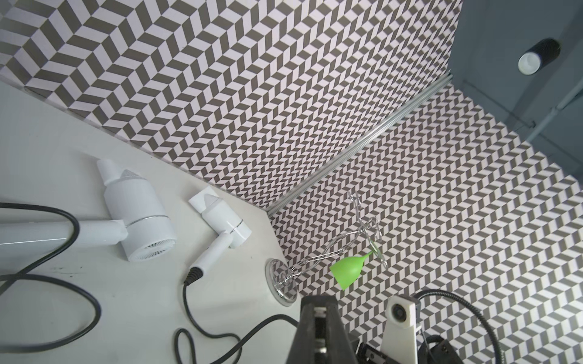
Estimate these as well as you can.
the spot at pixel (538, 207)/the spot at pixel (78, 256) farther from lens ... the spot at pixel (538, 207)
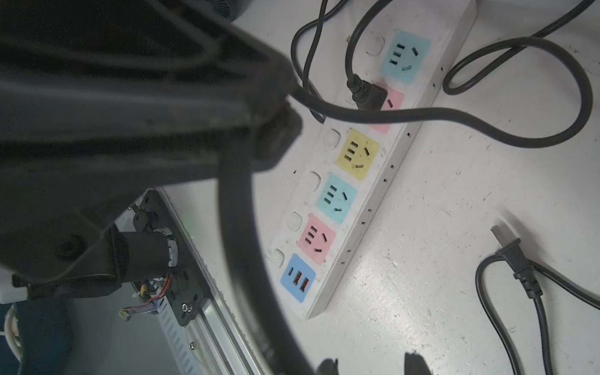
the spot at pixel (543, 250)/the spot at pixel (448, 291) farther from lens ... the spot at pixel (448, 291)
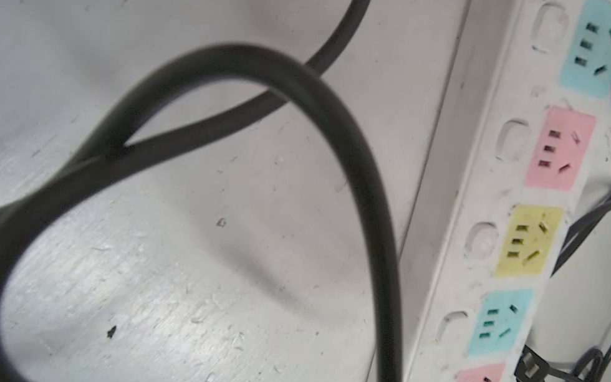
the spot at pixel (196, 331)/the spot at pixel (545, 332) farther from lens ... the spot at pixel (545, 332)
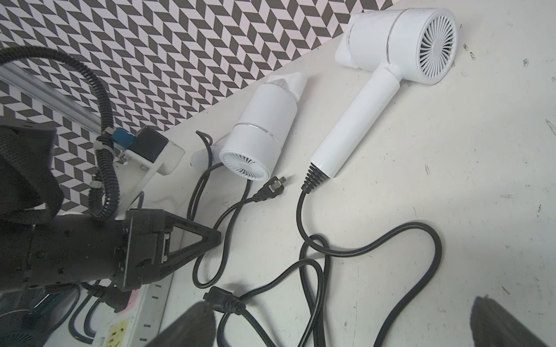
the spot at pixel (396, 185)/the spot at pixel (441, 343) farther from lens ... the spot at pixel (396, 185)
